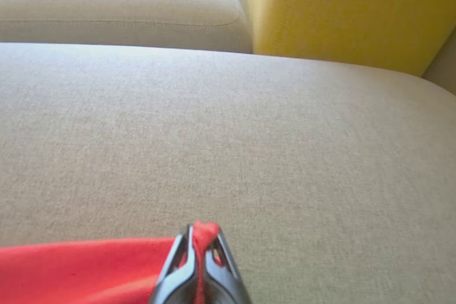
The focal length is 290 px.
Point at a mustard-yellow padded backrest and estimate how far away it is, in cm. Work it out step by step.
Position in the image: (367, 21)
Endpoints: (251, 26), (454, 26)
Apparent size = 454 - 251 = 203 px
True size ~ 31.9 cm
Distance = focal length * true size / apparent size = 290 * 31.9 / 203 = 45.6 cm
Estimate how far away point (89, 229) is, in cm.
19.1
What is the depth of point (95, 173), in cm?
21.9
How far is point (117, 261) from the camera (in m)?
0.145
